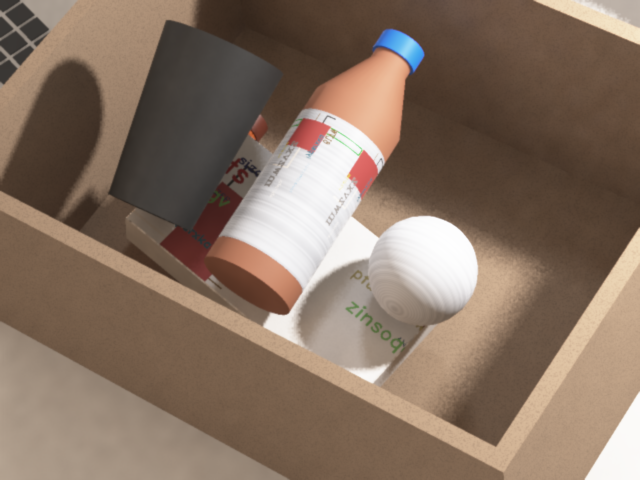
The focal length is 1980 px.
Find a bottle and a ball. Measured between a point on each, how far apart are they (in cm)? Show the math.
Bottle: pixel (315, 179), depth: about 119.2 cm
Ball: pixel (422, 271), depth: about 117.6 cm
Offset in the image plane: about 8.4 cm
Depth offset = 119.2 - 117.6 = 1.6 cm
Total distance = sqrt(offset in the image plane^2 + depth offset^2) = sqrt(8.4^2 + 1.6^2) = 8.6 cm
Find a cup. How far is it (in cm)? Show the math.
Position in the image: (190, 122)
Edges: (149, 212), (226, 42)
Apparent size = sqrt((226 - 149)^2 + (212 - 42)^2) = 187 px
True size: about 11.2 cm
Distance from the camera = focal length * true size / apparent size = 1980 * 11.2 / 187 = 118.6 cm
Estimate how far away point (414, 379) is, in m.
1.28
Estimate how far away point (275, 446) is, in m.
1.22
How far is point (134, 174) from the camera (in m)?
1.20
